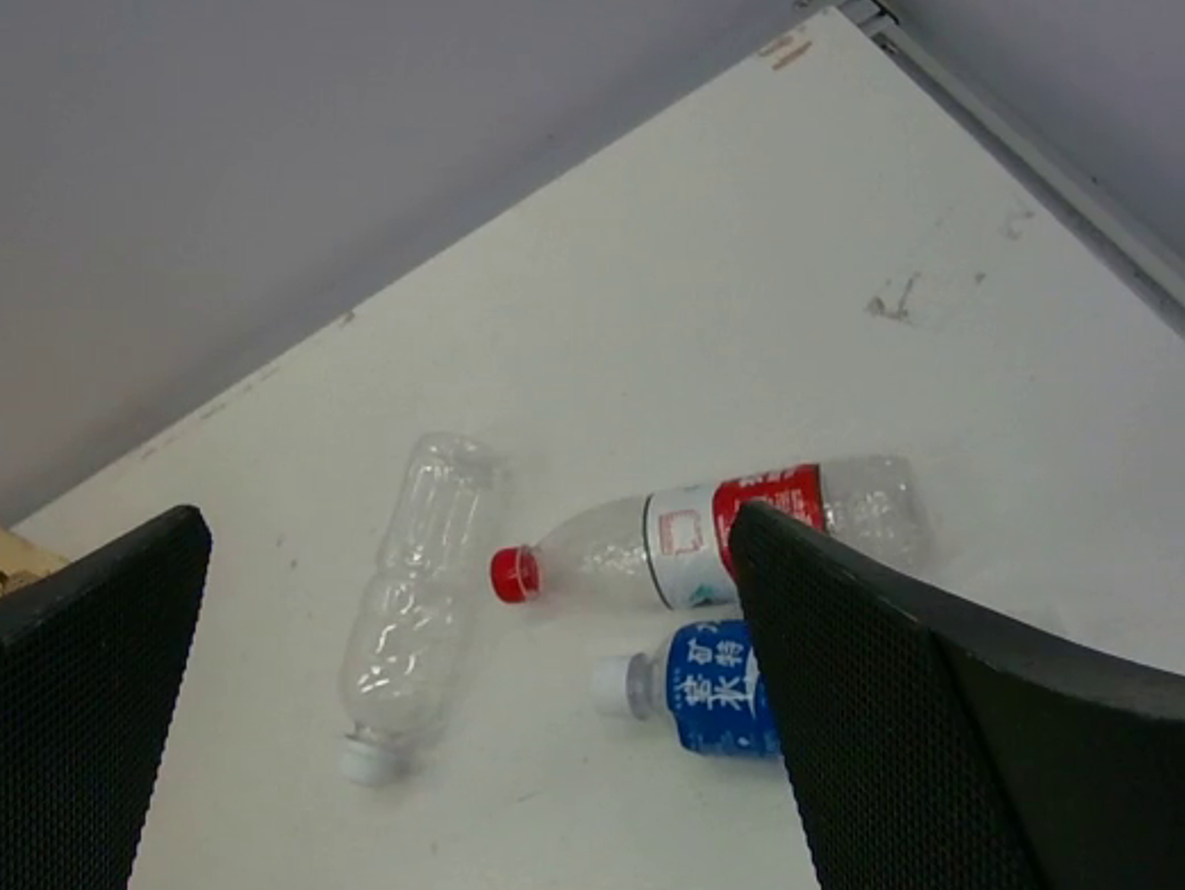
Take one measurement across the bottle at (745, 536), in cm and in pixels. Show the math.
Real size ≈ 22.6 cm
Edges: (491, 580), (920, 506)
Size in pixels = √((920 − 491)² + (580 − 506)²) = 435 px
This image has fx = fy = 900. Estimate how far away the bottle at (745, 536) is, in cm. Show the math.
Depth = focal length × real size / size in pixels = 900 × 22.6 / 435 = 46.8 cm
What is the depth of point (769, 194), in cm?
59.7
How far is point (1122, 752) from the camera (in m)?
0.06
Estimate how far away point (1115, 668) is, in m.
0.08
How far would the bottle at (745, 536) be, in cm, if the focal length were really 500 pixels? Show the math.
Depth = focal length × real size / size in pixels = 500 × 22.6 / 435 = 26.0 cm
